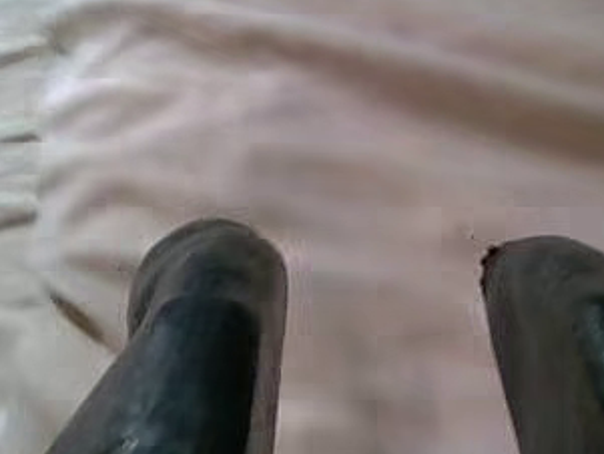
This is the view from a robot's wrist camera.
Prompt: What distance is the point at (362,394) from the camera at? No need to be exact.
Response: 8in

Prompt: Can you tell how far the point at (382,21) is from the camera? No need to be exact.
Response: 11in

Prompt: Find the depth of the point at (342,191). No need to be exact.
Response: 10in

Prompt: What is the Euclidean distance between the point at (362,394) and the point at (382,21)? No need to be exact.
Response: 6in

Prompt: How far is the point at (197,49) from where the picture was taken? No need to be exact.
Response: 12in

